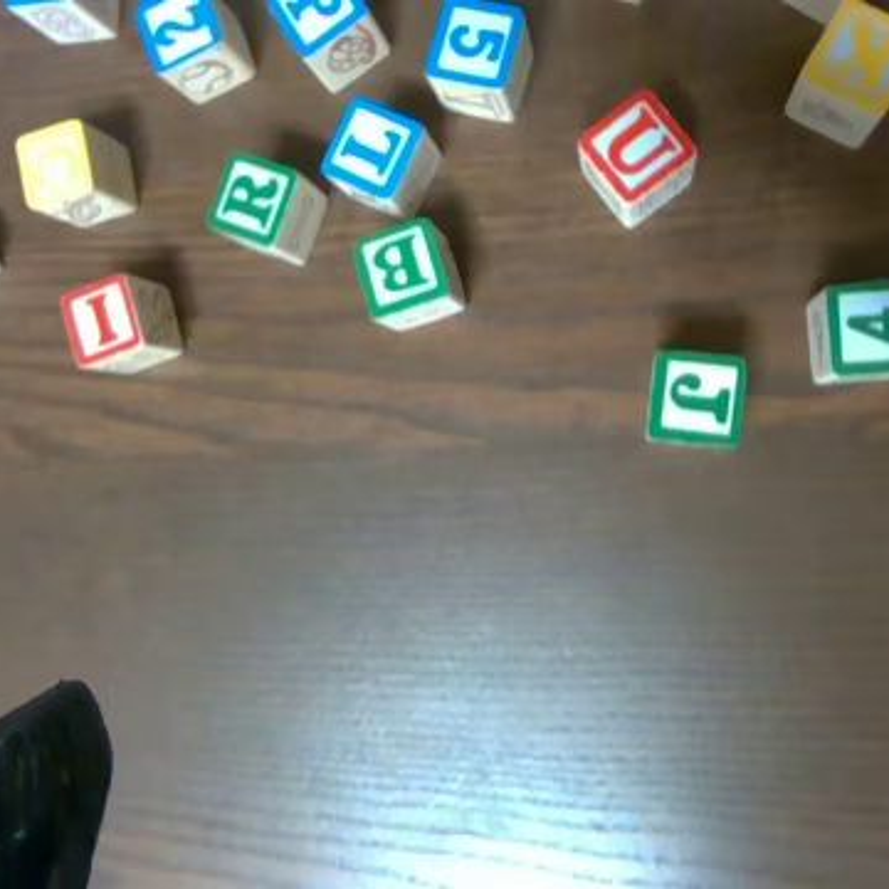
For the yellow cube near column 75, row 161 to be kept by the crop, which half of the frame should be trimmed off, left or right?
Right.
If a vertical line through the gripper splits the frame and I delete the piece lacking the yellow cube near column 75, row 161, is it the left or right piece that gets deleted?
Right.
